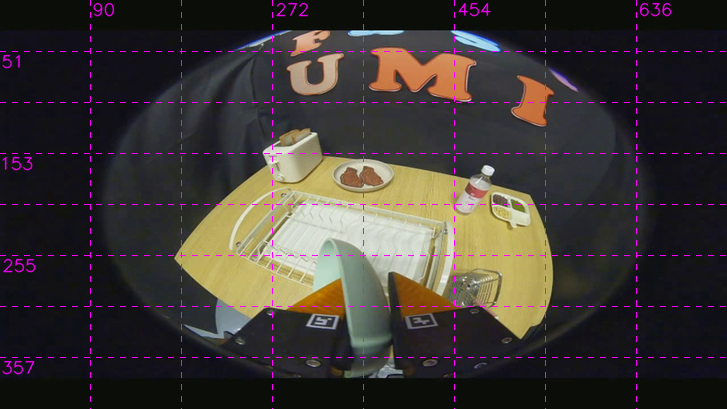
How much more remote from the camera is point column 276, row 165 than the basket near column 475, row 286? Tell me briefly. Looks like 8 inches.
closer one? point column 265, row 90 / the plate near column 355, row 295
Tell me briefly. It looks like the plate near column 355, row 295 is nearer.
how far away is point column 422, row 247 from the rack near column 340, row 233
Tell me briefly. It's about 8 inches.
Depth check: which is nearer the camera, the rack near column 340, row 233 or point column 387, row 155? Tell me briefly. I'd say the rack near column 340, row 233.
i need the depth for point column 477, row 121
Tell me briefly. Somewhere near 18 inches.
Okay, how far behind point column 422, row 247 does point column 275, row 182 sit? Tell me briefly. By about 7 inches.
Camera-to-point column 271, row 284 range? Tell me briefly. Close to 14 inches.
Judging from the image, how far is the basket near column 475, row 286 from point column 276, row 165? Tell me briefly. roughly 26 inches
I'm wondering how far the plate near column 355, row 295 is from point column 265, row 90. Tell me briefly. Just about 37 inches.
